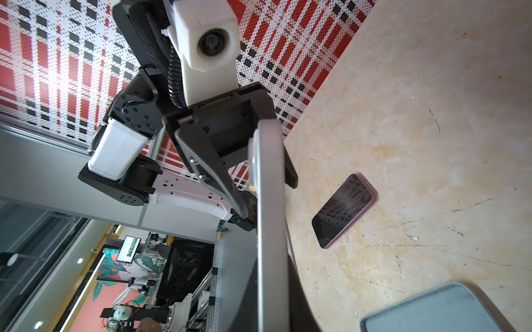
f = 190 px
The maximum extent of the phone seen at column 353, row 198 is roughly 14.8 cm.
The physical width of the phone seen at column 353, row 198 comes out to 6.9 cm.
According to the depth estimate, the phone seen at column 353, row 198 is 35.1 cm from the camera.
